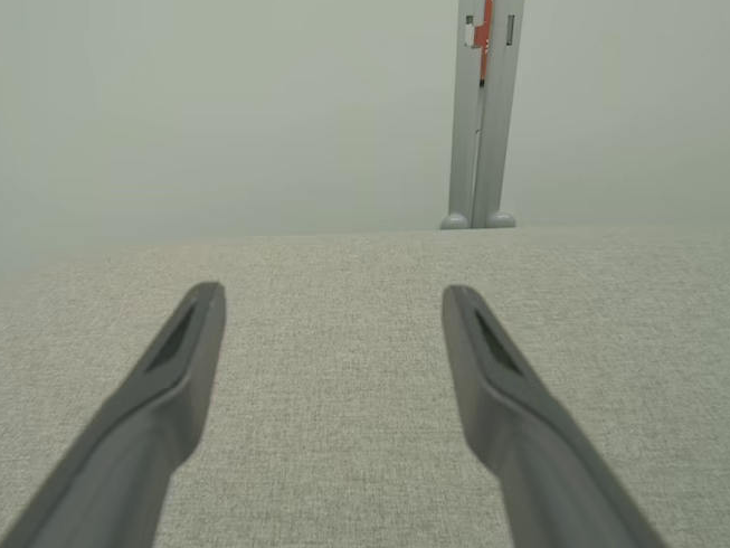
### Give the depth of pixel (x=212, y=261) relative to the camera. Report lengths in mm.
428 mm.

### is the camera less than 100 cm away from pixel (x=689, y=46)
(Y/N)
Y.

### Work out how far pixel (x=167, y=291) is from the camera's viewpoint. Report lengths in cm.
38.7 cm.

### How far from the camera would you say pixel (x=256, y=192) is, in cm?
76.4 cm.

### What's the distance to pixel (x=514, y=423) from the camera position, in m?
0.080 m.

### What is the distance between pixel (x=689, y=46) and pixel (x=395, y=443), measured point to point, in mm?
692 mm.

